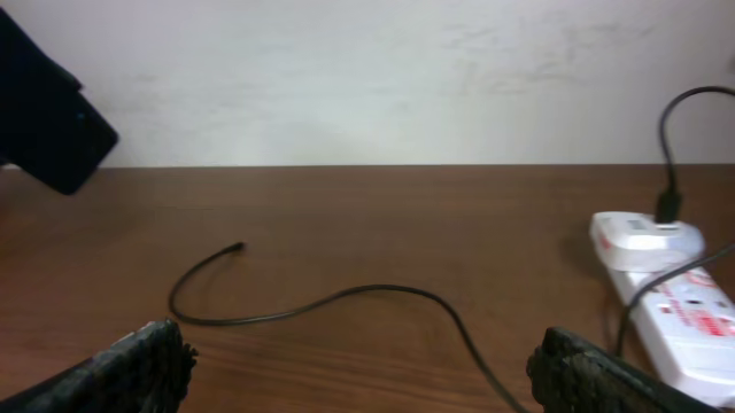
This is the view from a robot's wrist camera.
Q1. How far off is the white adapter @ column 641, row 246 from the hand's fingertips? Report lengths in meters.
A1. Measured from the fingertips, the white adapter @ column 641, row 246 is 0.310 m away.

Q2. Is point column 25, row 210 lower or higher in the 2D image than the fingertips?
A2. In the 2D image, point column 25, row 210 appears higher than the fingertips.

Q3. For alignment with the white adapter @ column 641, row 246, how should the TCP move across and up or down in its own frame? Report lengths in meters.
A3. The in-plane displacement from the gripper axis to the white adapter @ column 641, row 246 amounts to 0.227 m to the right and 0.086 m down.

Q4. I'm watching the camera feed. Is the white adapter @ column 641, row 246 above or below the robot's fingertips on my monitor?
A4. In the shot, the white adapter @ column 641, row 246 is above the robot's fingertips.

